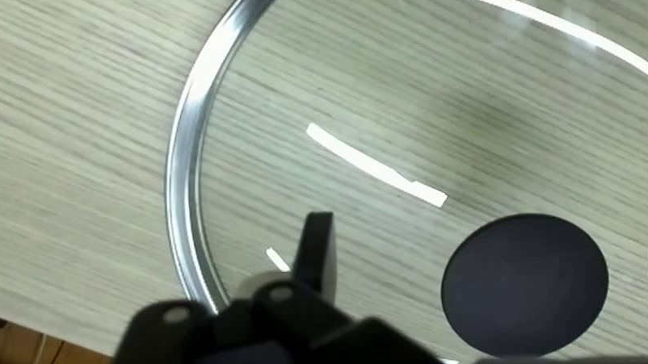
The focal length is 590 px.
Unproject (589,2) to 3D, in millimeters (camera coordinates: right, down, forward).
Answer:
(105, -71, 223)

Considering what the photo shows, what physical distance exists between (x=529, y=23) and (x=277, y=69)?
0.339 ft

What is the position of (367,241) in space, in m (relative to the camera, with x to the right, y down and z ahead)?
(0.020, 0.027, 0.270)

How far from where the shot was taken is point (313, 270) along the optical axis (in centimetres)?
12.7

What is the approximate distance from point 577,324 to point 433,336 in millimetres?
98

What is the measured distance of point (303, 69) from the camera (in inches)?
9.52

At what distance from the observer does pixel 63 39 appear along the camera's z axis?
24.5 cm

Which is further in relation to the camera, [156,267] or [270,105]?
[156,267]

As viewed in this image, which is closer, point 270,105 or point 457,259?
point 457,259

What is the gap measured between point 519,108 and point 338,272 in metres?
0.111

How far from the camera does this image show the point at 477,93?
0.788ft

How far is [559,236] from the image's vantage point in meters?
0.189

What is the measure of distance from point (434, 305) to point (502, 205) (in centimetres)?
6.0

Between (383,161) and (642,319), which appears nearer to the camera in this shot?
(383,161)

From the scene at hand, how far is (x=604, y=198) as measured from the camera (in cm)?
25.4

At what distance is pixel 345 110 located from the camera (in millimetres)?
247

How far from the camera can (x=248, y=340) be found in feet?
0.359

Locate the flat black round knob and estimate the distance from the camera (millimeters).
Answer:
(523,285), 197 millimeters
